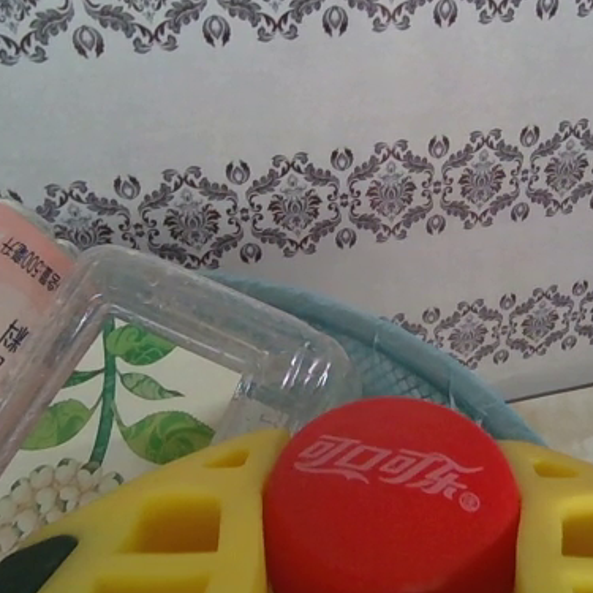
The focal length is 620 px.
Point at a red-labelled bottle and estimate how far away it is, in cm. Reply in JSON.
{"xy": [389, 503], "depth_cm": 6.4}
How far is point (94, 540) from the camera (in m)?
0.062
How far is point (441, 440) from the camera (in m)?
0.075
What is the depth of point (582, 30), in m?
0.358
